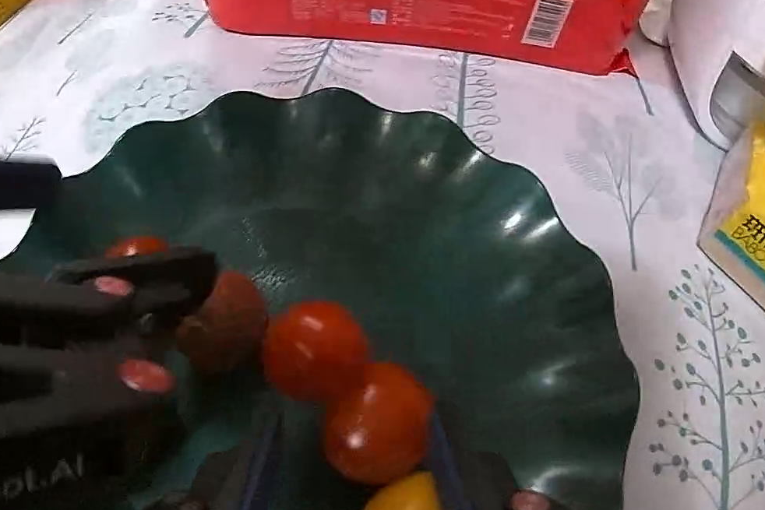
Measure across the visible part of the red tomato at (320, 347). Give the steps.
Actual span ≈ 2.6 cm
Endpoints: (267, 378), (359, 326)
Span in pixels = √((359 − 267)² + (378 − 326)²) = 106 px
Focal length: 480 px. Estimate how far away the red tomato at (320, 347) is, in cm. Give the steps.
Depth = focal length × actual span / span in pixels = 480 × 2.6 / 106 = 11.8 cm
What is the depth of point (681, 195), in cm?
21.8
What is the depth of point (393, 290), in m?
0.174
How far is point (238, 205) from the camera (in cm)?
19.0
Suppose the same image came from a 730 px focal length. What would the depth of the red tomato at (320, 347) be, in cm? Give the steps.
Depth = focal length × actual span / span in pixels = 730 × 2.6 / 106 = 17.9 cm
